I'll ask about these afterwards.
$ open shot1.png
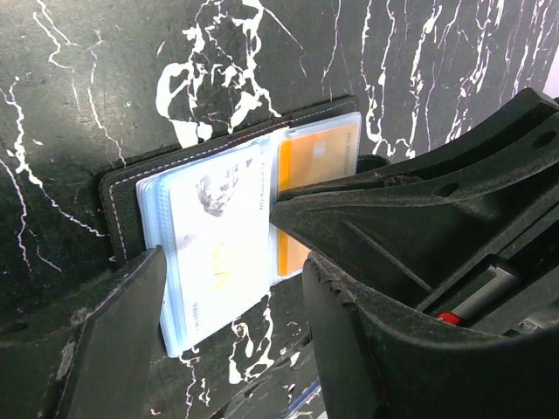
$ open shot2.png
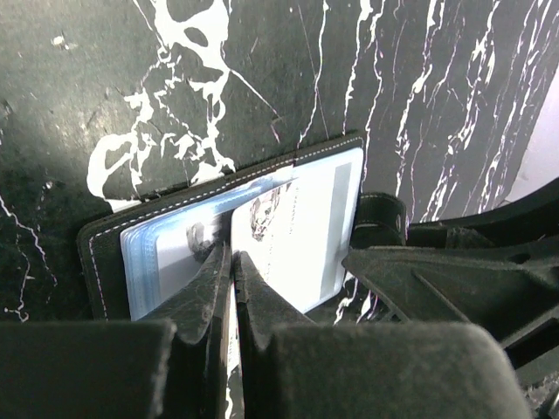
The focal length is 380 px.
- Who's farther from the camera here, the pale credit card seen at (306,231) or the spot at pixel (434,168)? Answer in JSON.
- {"estimate": "spot at pixel (434,168)"}
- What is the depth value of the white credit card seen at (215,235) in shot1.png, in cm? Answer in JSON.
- {"estimate_cm": 16.8}
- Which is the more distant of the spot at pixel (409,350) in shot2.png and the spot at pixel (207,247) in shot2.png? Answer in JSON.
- {"estimate": "spot at pixel (207,247) in shot2.png"}
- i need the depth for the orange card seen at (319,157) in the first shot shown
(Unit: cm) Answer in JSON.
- {"estimate_cm": 20.6}
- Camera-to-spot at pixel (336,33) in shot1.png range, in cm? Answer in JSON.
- {"estimate_cm": 19.6}
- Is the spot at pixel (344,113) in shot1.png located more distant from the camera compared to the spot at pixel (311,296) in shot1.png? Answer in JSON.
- {"estimate": true}
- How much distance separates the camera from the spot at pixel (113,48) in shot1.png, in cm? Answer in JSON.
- {"estimate_cm": 11.9}
